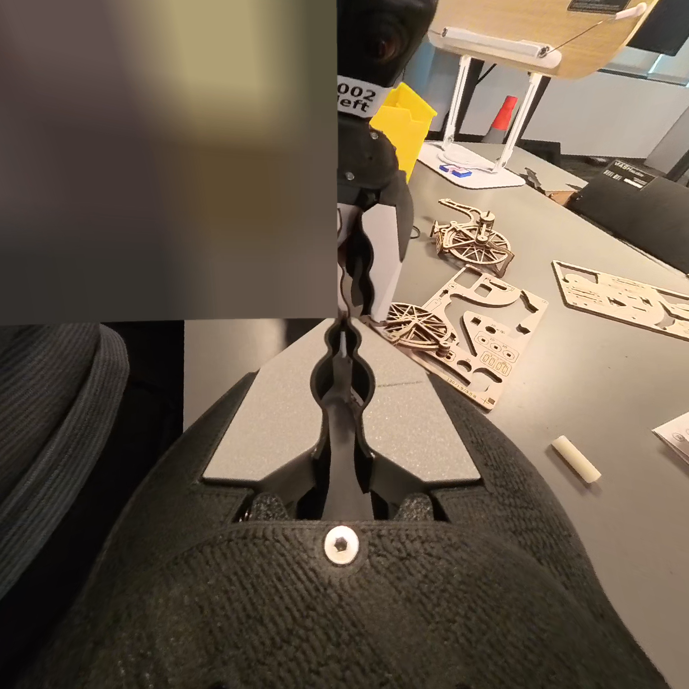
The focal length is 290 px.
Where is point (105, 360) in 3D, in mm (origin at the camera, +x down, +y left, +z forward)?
(12, 187, 226)

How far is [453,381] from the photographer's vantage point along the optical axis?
0.211m

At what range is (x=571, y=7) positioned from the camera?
37.0 cm

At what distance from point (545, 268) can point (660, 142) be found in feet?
17.979

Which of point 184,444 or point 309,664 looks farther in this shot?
point 184,444

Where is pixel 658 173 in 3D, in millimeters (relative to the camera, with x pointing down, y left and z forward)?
(-2106, -3877, 3567)

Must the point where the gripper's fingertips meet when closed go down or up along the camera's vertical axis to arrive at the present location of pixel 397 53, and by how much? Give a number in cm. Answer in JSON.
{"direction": "up", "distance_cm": 13.1}

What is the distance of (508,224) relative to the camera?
413mm

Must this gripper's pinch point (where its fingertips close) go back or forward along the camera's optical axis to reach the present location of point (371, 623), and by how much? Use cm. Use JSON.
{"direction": "back", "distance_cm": 11.2}

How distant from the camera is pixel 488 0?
43.9cm

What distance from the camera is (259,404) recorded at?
84 millimetres

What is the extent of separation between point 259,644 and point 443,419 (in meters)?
0.059

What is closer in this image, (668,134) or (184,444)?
(184,444)

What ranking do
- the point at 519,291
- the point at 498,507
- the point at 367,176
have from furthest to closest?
the point at 519,291, the point at 367,176, the point at 498,507

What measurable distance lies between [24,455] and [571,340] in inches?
15.74

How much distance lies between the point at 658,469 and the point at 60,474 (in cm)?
37.3

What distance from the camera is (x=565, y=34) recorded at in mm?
378

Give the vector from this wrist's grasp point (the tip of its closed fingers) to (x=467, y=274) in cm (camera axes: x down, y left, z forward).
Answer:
(-6.2, -13.4, 16.1)

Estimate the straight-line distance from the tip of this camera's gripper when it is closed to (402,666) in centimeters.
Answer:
12.8

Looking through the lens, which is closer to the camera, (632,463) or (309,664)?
(309,664)

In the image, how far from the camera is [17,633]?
0.482 ft

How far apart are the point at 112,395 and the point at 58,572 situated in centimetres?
10.6

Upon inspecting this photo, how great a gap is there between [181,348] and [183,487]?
27.3 centimetres

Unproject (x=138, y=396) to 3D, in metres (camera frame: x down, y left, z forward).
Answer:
(0.043, 0.170, 0.239)

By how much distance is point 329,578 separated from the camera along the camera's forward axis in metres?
0.046

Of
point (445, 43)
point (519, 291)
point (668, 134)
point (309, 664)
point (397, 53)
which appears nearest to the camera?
point (309, 664)

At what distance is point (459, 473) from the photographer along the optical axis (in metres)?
0.066
